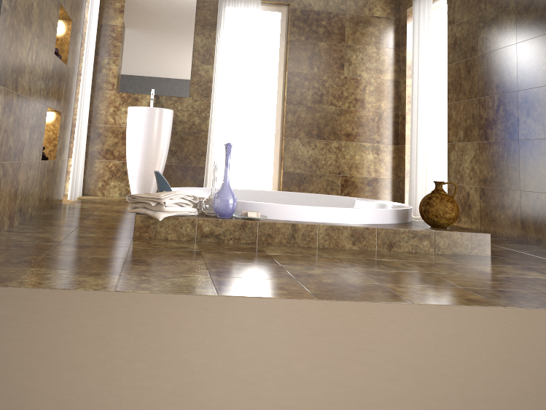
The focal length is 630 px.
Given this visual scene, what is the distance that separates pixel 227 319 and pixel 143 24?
17.1ft

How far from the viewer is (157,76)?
6.53 m

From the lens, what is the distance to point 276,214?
375 centimetres

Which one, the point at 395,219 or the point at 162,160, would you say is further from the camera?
the point at 162,160

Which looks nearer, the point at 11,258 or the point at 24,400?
the point at 24,400

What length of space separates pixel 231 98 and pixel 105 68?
137 cm

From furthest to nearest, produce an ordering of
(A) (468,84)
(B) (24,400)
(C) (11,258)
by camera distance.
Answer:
(A) (468,84) → (C) (11,258) → (B) (24,400)

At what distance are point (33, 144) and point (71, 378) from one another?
279 cm

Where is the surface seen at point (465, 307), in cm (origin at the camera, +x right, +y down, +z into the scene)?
(65, 33, 234)

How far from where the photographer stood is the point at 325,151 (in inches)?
272

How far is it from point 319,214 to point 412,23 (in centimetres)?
383

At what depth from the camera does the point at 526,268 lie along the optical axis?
3440 mm

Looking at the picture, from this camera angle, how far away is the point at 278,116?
690 cm

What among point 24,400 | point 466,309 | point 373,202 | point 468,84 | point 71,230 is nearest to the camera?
point 24,400

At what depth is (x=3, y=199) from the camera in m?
3.25

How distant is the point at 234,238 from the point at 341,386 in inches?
85.0

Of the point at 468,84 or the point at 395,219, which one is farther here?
the point at 468,84

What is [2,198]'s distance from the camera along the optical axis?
3.23 m

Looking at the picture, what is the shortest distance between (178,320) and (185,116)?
4960mm

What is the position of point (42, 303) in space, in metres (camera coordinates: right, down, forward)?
(-0.66, 0.28, 1.92)

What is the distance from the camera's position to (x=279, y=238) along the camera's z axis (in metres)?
3.61

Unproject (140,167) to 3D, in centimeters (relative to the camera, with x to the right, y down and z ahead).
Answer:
(-129, -35, 619)

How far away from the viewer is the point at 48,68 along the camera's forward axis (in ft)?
13.0
